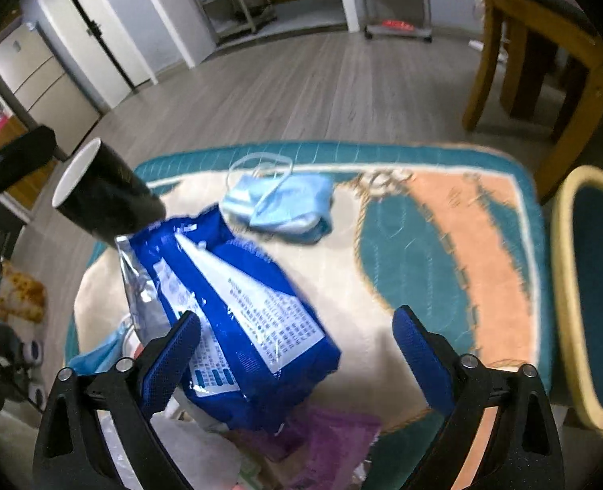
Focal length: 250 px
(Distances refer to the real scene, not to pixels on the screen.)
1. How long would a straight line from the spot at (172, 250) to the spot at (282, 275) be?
0.076m
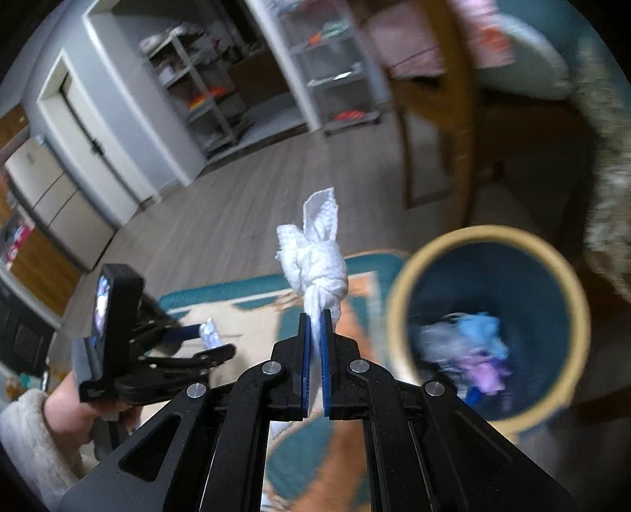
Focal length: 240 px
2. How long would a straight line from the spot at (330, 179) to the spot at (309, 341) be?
0.945m
